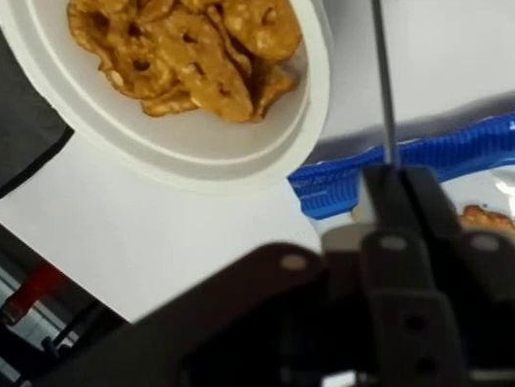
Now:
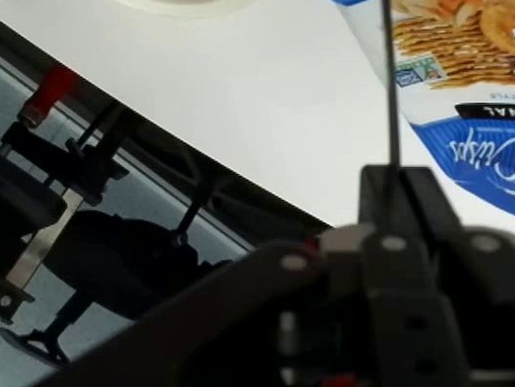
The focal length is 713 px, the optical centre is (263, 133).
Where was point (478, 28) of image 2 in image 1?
hidden
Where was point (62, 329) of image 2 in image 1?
out of view
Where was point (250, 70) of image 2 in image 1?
hidden
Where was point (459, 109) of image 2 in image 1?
hidden
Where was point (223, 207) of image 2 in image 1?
out of view
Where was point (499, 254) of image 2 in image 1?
on the gripper
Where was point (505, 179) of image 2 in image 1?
out of view
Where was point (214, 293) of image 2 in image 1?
on the gripper
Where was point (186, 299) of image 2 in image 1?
on the gripper
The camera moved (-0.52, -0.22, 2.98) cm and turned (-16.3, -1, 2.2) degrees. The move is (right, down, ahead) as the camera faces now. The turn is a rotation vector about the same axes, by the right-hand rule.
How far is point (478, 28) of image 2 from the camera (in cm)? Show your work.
In image 1: hidden, so can't triangulate
Depth by eye ≈ 29.2 cm
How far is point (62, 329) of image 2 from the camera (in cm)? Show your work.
In image 1: out of view, so can't triangulate
Depth by eye ≈ 212.4 cm
